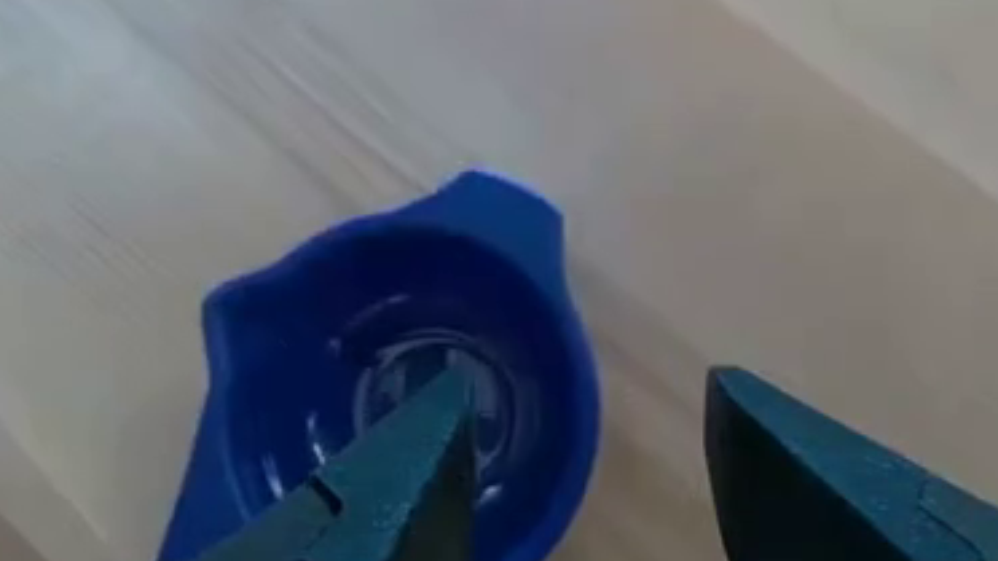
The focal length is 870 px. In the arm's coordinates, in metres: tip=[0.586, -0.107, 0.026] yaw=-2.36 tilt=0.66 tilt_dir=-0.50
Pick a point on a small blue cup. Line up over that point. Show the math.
Small blue cup: at (414, 293)
Spot straight below the gripper: (608, 411)
Offset right in the image ≈ -0.029 m
Offset up in the image ≈ 0.018 m
Image right, in the arm's axes = (cos(yaw), sin(yaw)) = (cos(-2.36), sin(-2.36)) = (-0.710, -0.704)
Image up, in the arm's axes = (-sin(yaw), cos(yaw)) = (0.704, -0.710)
Move = offset right × image right + offset up × image up = -0.029 × (-0.710, -0.704) + 0.018 × (0.704, -0.710) = (0.033, 0.008) m
Target = tip + move = (0.586, -0.107) + (0.033, 0.008) = (0.619, -0.099) m
Distance to move = √(0.033² + 0.008²) = 0.034 m
Already lined up (within 0.02 m)? 0.034 ≥ 0.02, so no
